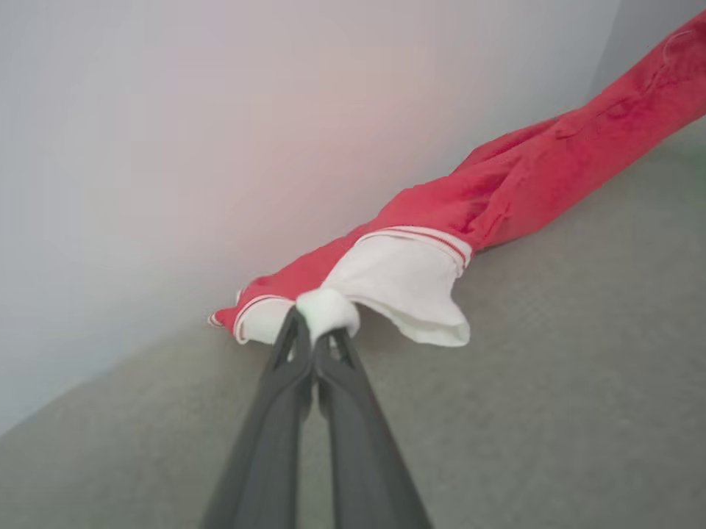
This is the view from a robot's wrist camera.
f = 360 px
Operator: Please give distance of point [57, 80] from point [692, 232]. Give it in mm. Roughly is fine.
Robot: 462 millimetres
Operator: Let me know the depth of point [59, 426]. Give it in mm. Roughly is fine.
Robot: 240 millimetres
Operator: At what distance from the camera does point [312, 240] appear, in mm? Roughly is fine.
Robot: 482 millimetres
Operator: What is the depth value of point [692, 232], in mm? Roughly is fine.
Robot: 251 millimetres
Operator: Is point [533, 478] nearer to the point the photo was taken from than point [460, 66]?
Robot: yes
